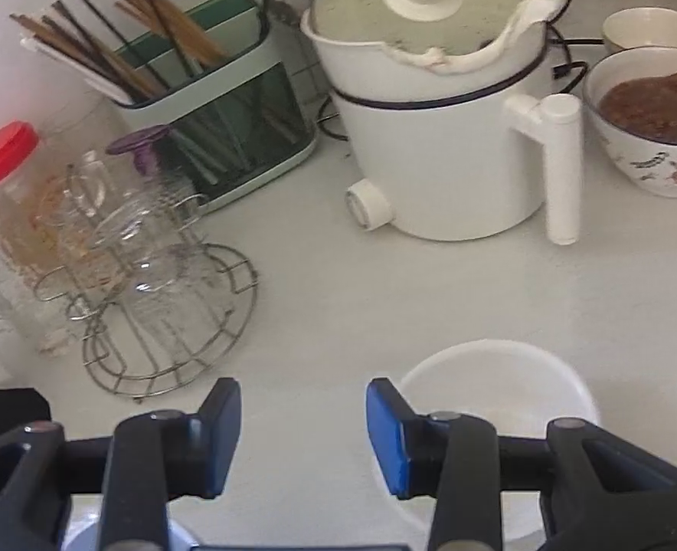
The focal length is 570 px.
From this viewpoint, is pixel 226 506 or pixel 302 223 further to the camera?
pixel 302 223

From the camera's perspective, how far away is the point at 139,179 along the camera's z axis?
18.10 inches

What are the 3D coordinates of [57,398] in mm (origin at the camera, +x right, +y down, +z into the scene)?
(-245, 110, 447)

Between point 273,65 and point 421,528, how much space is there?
41.3cm

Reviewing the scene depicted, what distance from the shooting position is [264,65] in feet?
1.63

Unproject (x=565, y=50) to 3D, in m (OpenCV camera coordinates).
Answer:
(0.265, -0.255, 0.580)

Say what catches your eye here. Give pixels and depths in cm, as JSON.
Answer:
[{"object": "white bowl", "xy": [498, 395], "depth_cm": 32.4}]

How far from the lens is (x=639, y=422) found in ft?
0.98

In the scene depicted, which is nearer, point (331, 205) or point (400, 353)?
point (400, 353)

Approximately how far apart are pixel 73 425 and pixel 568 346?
0.39 metres

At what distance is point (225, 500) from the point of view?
34.5 cm

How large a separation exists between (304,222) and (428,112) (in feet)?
0.65

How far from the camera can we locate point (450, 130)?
35.8cm

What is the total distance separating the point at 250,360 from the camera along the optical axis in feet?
1.38

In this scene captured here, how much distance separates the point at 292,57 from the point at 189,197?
0.21 metres

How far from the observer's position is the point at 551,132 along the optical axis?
0.32m

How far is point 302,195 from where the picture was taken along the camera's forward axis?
21.36 inches

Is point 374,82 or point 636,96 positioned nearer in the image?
point 374,82
